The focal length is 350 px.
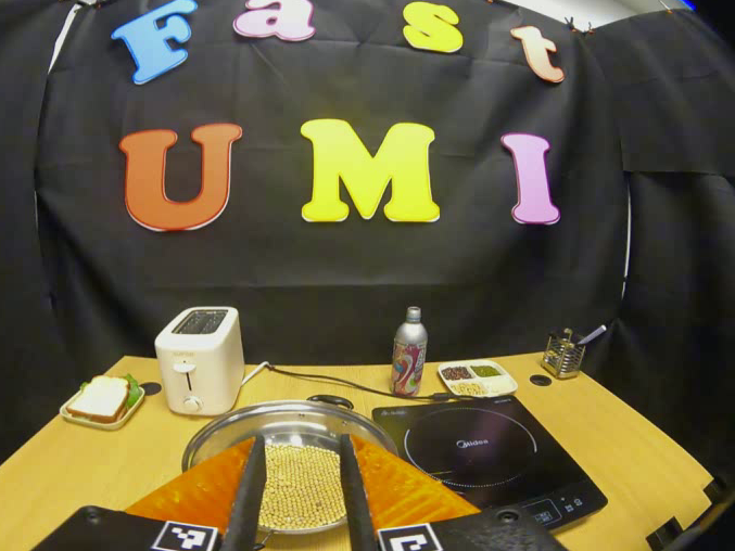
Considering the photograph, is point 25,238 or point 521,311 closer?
point 25,238

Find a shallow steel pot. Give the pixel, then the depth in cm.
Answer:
(279,418), 44.5 cm

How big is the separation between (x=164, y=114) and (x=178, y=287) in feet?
1.658

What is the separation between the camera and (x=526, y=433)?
41.7 cm

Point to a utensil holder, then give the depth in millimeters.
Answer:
(564, 354), 632 millimeters

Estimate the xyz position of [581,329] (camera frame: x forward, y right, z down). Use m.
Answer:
(0.890, 0.649, 0.170)

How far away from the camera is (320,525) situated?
262 mm

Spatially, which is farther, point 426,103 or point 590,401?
point 426,103

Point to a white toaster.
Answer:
(200, 359)

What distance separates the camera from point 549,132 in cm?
86.4

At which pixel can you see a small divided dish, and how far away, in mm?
(477, 376), 654 mm

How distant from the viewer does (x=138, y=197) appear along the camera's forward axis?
0.688 m

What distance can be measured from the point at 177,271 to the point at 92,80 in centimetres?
68.4

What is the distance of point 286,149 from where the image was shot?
2.501 ft

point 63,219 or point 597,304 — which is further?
point 597,304

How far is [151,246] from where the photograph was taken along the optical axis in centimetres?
71.6

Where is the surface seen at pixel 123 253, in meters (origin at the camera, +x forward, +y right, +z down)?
(0.696, -0.592, -0.070)

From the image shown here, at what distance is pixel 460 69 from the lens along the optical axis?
0.821 m

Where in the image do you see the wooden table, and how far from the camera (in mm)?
(79, 469), 284 mm

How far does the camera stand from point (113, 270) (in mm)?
694

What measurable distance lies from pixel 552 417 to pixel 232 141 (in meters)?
0.936

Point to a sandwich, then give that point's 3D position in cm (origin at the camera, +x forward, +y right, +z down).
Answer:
[101, 400], at (41.9, -43.8, 23.9)

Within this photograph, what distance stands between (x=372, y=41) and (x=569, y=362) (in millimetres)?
1014
